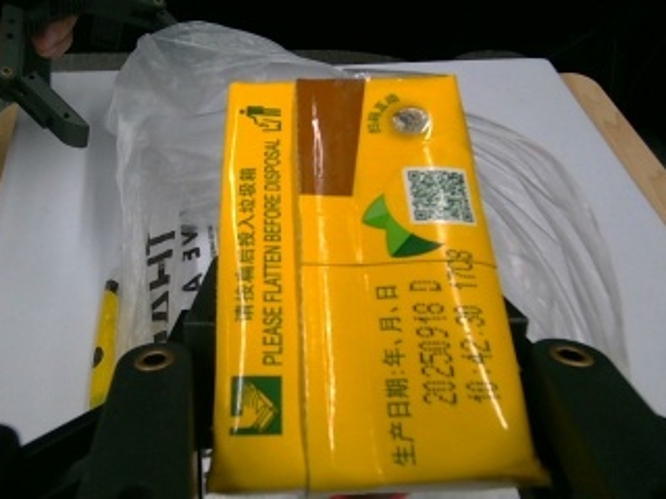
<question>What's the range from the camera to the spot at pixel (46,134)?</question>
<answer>13.4 inches</answer>
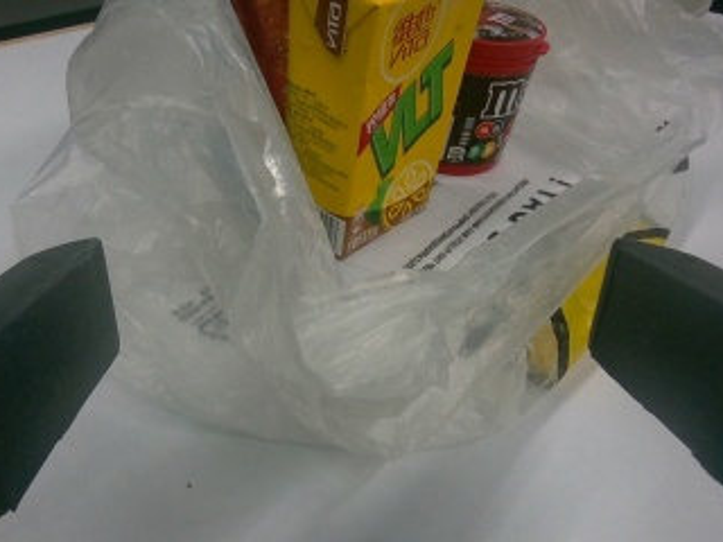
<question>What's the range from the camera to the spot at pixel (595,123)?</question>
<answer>12.4 inches</answer>
